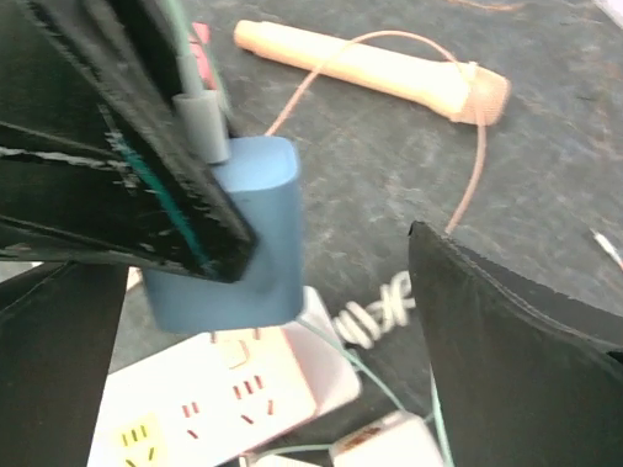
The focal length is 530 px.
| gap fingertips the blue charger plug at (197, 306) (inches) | 1.1 |
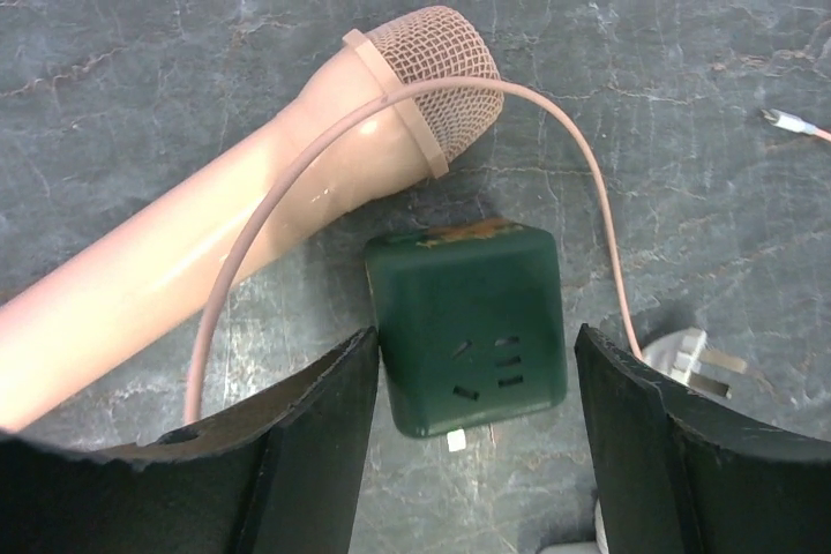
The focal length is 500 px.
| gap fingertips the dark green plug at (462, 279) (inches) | 0.8 |
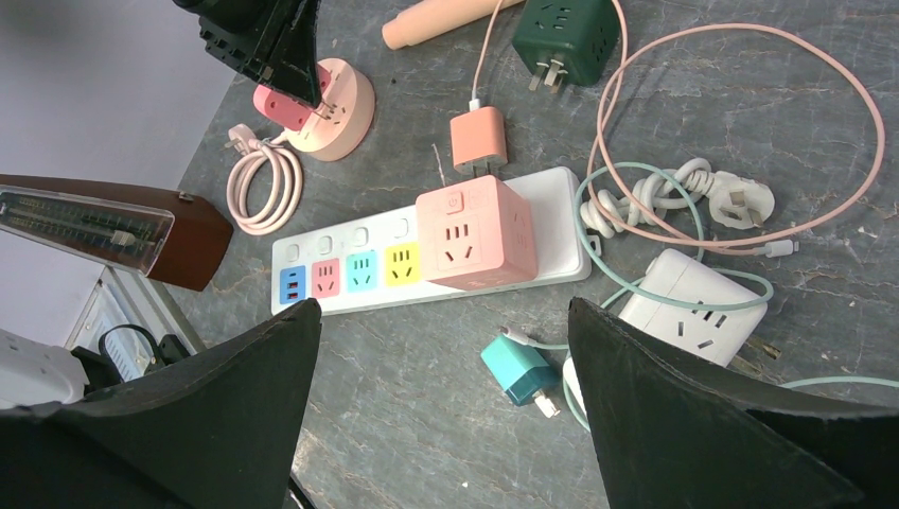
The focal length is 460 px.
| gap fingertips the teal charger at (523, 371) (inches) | 6.6 |
